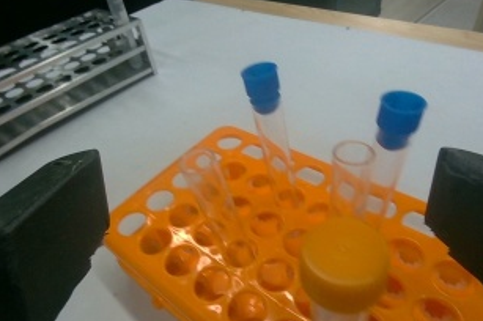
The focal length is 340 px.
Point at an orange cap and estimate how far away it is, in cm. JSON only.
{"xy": [345, 249], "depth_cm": 8.0}
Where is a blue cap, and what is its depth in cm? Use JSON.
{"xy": [403, 106], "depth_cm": 12.7}
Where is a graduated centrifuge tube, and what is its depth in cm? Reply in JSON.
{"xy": [260, 74], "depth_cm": 15.2}
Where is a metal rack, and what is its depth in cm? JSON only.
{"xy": [40, 74], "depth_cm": 37.9}
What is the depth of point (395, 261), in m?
0.166
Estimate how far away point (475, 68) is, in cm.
36.8
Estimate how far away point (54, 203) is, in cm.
6.8
